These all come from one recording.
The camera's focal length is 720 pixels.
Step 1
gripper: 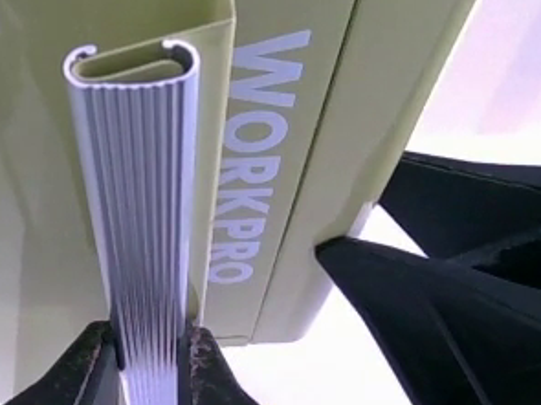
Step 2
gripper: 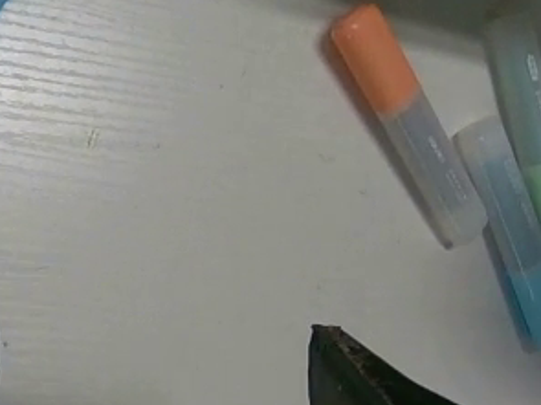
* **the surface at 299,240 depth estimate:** 30.3 cm
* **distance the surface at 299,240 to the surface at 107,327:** 9.0 cm
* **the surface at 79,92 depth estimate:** 25.3 cm
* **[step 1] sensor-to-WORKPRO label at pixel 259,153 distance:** 19.4 cm
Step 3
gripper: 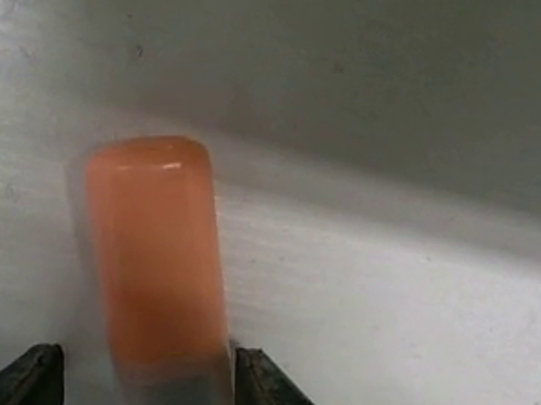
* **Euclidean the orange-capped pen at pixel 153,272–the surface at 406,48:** 6.7 cm
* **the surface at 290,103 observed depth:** 14.6 cm
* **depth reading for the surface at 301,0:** 14.3 cm
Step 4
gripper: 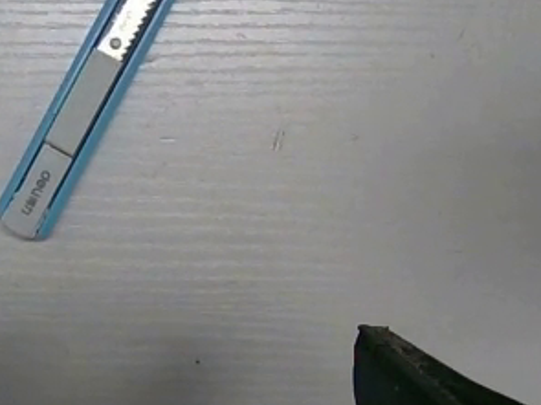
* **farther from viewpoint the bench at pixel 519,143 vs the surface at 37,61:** the bench at pixel 519,143
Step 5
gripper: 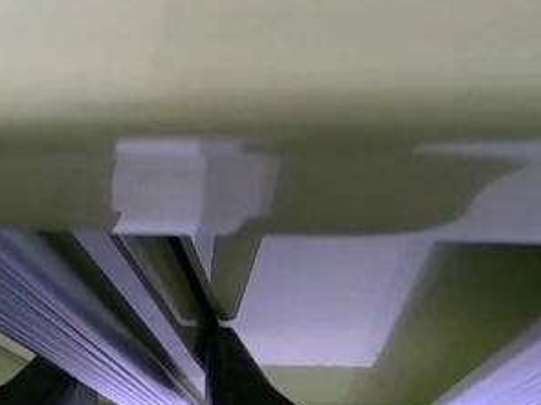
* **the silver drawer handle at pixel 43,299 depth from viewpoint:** 7.4 cm
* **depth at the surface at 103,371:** 10.7 cm
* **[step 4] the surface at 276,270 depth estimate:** 24.3 cm
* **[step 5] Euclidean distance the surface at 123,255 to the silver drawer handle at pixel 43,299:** 1.1 cm
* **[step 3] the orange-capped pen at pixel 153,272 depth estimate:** 13.2 cm
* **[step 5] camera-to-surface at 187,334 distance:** 12.1 cm
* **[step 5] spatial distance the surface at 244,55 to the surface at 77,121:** 1.0 cm
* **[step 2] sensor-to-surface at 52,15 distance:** 24.8 cm
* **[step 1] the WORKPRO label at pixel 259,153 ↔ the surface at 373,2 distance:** 5.5 cm
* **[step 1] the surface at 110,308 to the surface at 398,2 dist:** 8.5 cm
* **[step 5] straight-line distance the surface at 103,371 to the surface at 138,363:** 0.6 cm
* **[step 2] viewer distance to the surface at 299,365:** 30.2 cm
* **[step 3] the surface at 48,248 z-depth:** 14.0 cm
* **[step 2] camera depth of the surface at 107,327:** 25.5 cm
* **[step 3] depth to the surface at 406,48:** 15.0 cm
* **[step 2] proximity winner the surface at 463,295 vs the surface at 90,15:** the surface at 90,15
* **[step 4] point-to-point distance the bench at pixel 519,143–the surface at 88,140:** 14.5 cm
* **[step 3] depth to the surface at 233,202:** 14.8 cm
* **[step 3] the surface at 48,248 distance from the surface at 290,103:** 5.6 cm
